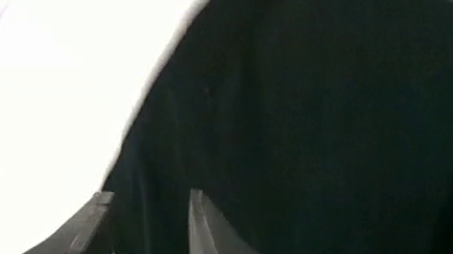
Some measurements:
* **the t-shirt at pixel [359, 134] L/R of the gripper:** Right.
* **the t-shirt at pixel [359, 134] approach-axis distance ahead of gripper:** 6 cm.
